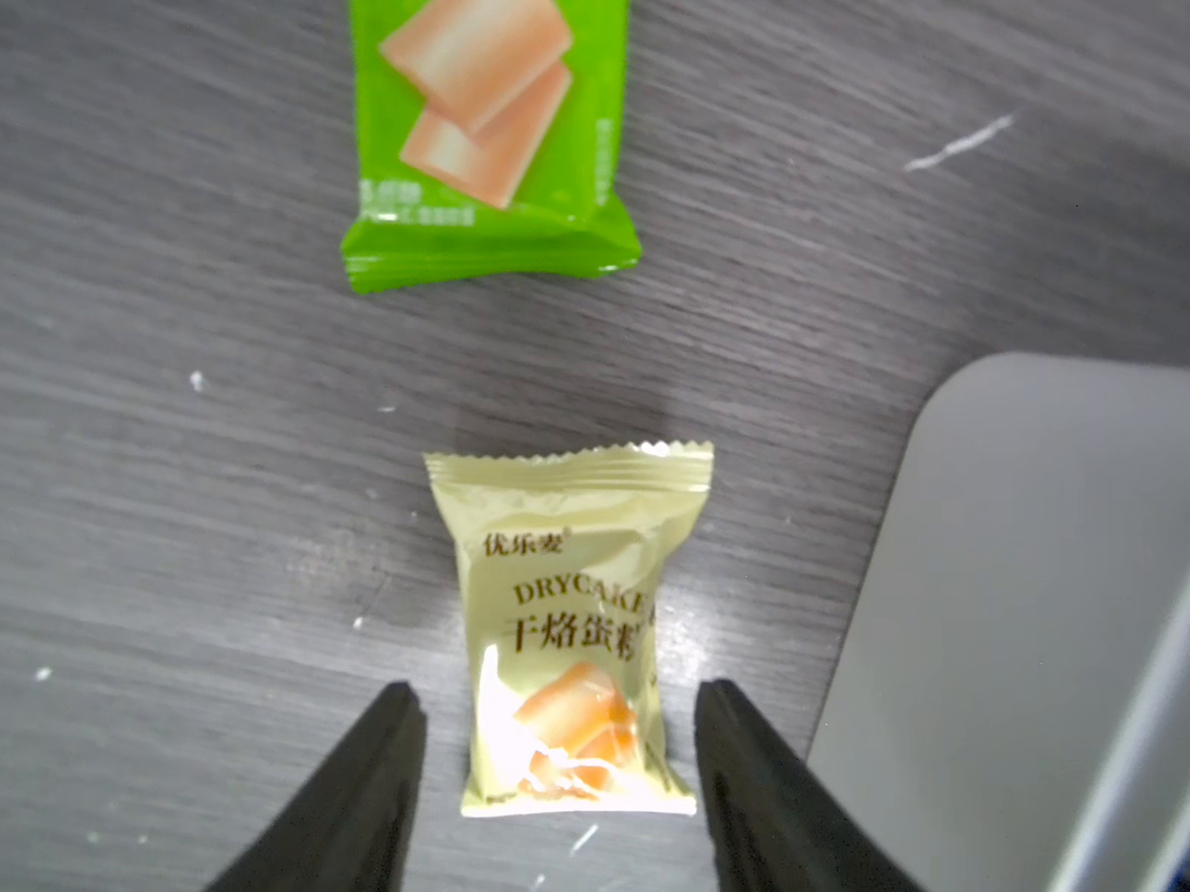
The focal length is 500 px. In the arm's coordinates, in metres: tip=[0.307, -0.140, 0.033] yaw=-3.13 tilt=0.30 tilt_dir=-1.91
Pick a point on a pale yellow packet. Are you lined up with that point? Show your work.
Pale yellow packet: at (565, 618)
Where the gripper would land: (539, 690)
Error right in the image ≈ 0.005 m
Error up in the image ≈ 0.016 m
Image right, in the arm's axes = (cos(yaw), sin(yaw)) = (cos(-3.13), sin(-3.13)) = (-1.000, -0.012)
Image up, in the arm's axes = (-sin(yaw), cos(yaw)) = (0.012, -1.000)
Move = error right × image right + error up × image up = 0.005 × (-1.000, -0.012) + 0.016 × (0.012, -1.000) = (-0.005, -0.016) m
Goal = tip + move = (0.307, -0.140) + (-0.005, -0.016) = (0.302, -0.156) m
Length of the move = √((-0.005)² + (-0.016)²) = 0.017 m
Lined up (within 0.02 m)? 0.017 < 0.02, so yes
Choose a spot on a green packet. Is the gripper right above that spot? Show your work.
Green packet: at (487, 140)
Where the gripper would land: (539, 690)
Error right in the image ≈ -0.008 m
Error up in the image ≈ 0.097 m
Image right, in the arm's axes = (cos(yaw), sin(yaw)) = (cos(-3.13), sin(-3.13)) = (-1.000, -0.012)
Image up, in the arm's axes = (-sin(yaw), cos(yaw)) = (0.012, -1.000)
Move = error right × image right + error up × image up = -0.008 × (-1.000, -0.012) + 0.097 × (0.012, -1.000) = (0.009, -0.097) m
Goal = tip + move = (0.307, -0.140) + (0.009, -0.097) = (0.316, -0.237) m
Length of the move = √(0.009² + (-0.097)²) = 0.097 m
Lined up (within 0.02 m)? 0.097 ≥ 0.02, so no
